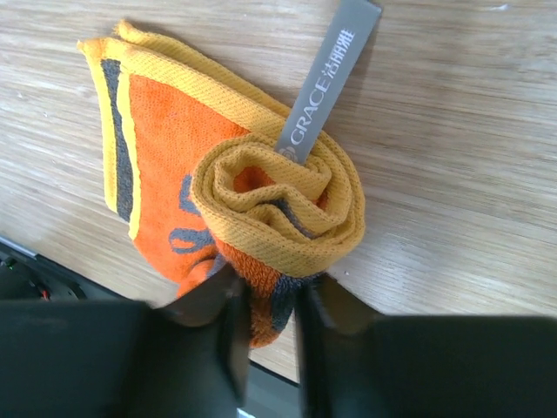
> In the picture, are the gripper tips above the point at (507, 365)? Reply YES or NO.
YES
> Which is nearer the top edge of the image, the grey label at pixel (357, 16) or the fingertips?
the grey label at pixel (357, 16)
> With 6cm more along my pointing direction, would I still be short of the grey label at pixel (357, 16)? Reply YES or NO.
NO
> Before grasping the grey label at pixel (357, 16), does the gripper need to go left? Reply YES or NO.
NO
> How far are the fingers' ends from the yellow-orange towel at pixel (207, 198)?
5.2cm
